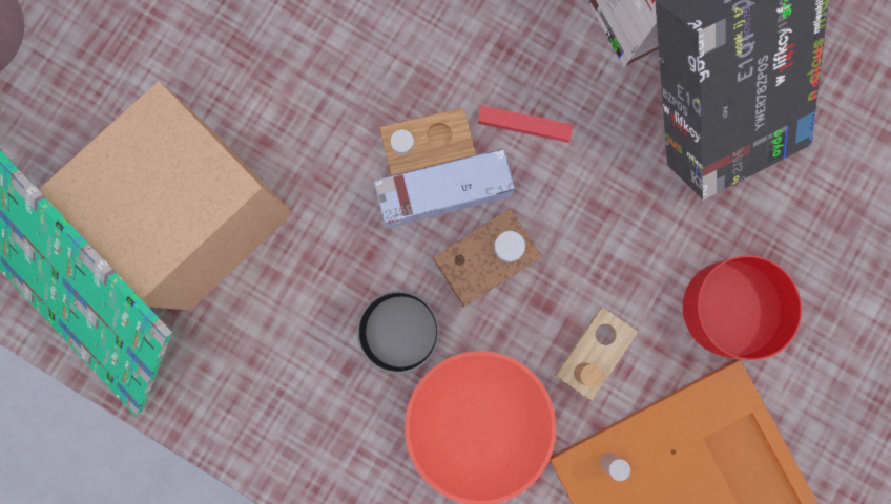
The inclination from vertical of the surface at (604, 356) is 90°.
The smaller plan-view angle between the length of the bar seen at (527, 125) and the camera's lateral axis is 12°.
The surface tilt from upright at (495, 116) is 90°.
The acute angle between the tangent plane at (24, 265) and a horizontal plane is 54°.
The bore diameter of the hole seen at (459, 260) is 0.8 cm.
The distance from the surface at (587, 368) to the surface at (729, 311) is 12.7 cm.
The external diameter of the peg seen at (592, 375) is 1.6 cm.
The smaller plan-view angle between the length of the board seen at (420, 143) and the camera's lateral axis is 14°.
